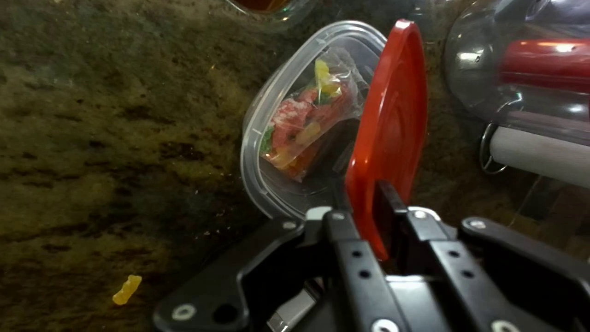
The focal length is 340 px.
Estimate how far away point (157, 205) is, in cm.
30.0
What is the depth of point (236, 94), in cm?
30.6
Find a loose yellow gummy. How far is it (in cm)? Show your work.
Pixel: (125, 290)
Opposite edges: (116, 304), (138, 275)
Span in the image = sqrt((138 - 116)^2 + (304 - 275)^2) = 36 px
Real span ≈ 3.1 cm
Depth = focal length * real span / span in the image = 340 * 3.1 / 36 = 29.3 cm
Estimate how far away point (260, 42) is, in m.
0.302
